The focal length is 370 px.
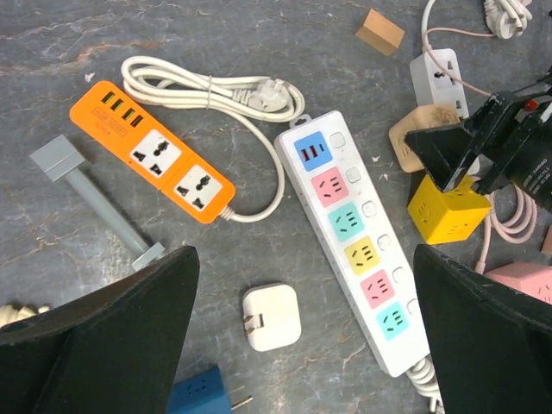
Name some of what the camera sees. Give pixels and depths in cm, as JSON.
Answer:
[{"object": "orange strip", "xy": [153, 165], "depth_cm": 35.5}, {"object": "grey bar", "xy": [94, 198], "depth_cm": 35.0}, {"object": "loose white square plug adapter", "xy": [271, 316], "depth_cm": 39.2}]

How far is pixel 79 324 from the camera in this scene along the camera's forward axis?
0.080m

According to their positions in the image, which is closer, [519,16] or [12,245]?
[12,245]

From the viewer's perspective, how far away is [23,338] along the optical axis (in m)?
0.068

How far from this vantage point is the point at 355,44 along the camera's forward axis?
0.443 meters

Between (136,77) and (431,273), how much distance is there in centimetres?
33.0

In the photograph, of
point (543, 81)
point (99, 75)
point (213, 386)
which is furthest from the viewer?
point (543, 81)

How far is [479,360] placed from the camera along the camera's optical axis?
0.290ft

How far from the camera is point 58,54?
0.370 m

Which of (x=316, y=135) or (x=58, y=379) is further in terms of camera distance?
(x=316, y=135)

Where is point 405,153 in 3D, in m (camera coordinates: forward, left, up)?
(0.414, -0.148, 0.060)

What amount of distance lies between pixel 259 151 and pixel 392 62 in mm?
206

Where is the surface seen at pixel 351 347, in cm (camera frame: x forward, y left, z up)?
(42.8, -8.9, -16.4)

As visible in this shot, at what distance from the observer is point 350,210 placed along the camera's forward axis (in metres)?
0.401

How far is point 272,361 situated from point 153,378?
1.059ft

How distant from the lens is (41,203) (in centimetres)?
36.3

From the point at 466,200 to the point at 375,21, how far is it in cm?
23.0

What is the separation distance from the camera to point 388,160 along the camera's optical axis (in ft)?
1.471
